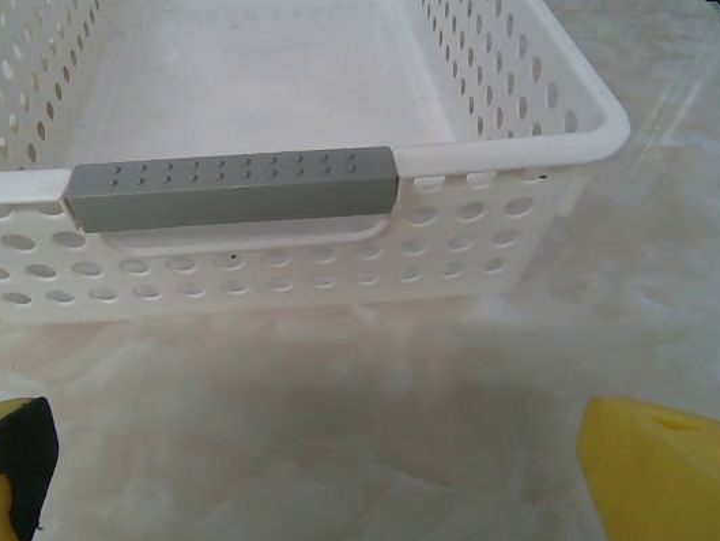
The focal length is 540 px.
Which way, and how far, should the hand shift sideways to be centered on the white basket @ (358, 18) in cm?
right by 2.8

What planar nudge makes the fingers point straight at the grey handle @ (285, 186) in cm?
left by 0.8, up by 2.4

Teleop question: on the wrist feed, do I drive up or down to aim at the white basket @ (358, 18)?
up

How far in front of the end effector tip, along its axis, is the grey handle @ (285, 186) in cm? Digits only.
5.2

